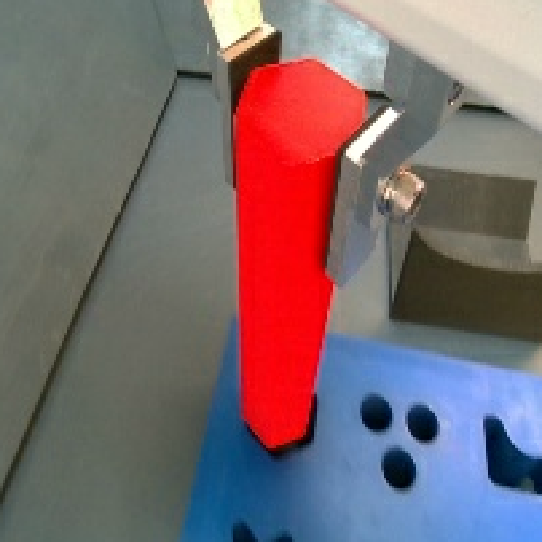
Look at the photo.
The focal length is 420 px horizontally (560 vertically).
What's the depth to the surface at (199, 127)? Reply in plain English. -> Roughly 46.0 cm.
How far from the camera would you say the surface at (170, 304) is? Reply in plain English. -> Around 34.5 cm.
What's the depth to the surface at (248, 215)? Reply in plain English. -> Roughly 14.0 cm.
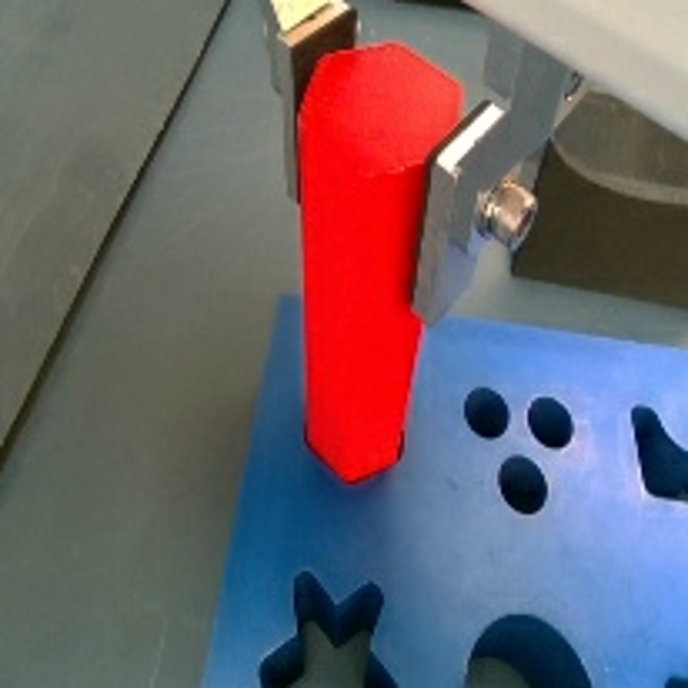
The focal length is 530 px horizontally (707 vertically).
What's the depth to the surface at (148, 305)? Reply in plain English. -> Roughly 30.7 cm.
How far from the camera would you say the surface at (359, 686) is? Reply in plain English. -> Around 21.3 cm.
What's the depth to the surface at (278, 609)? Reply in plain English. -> Roughly 18.3 cm.
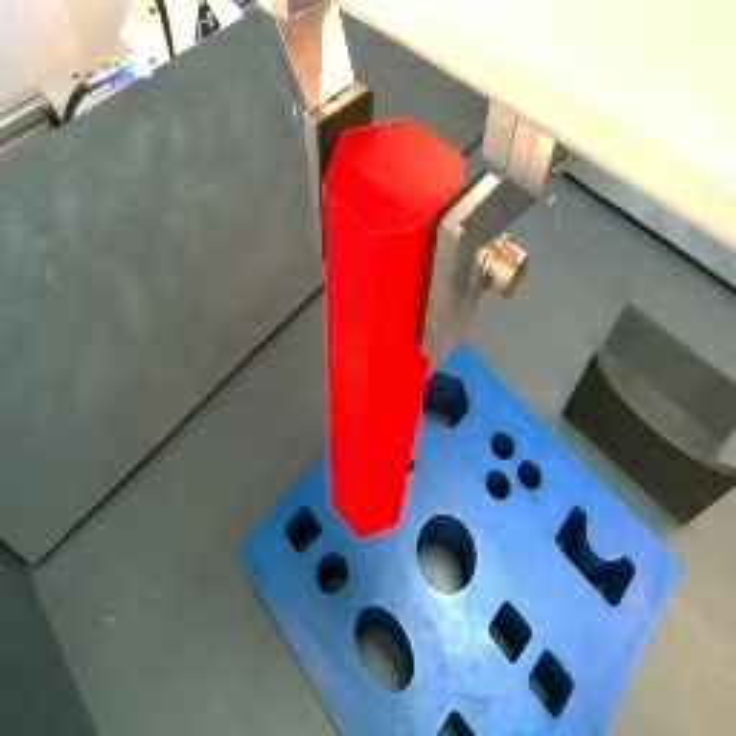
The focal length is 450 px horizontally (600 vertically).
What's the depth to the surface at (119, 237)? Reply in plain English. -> Roughly 38.9 cm.
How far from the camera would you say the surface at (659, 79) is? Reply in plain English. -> Around 6.3 cm.
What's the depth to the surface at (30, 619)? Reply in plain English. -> Roughly 33.3 cm.
